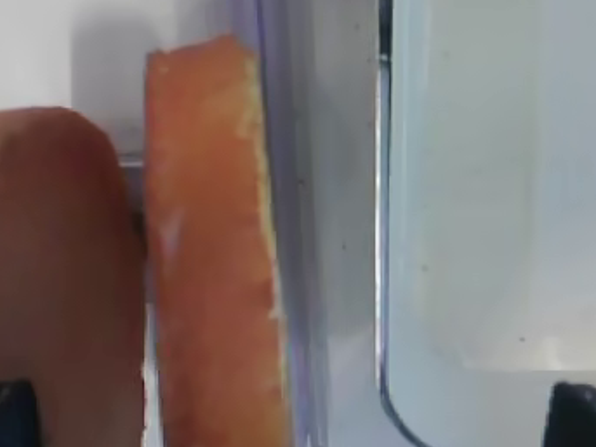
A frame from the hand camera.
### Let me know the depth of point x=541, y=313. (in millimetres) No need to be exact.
209 millimetres

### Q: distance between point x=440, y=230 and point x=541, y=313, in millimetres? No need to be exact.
35 millimetres

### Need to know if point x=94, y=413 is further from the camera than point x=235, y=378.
yes

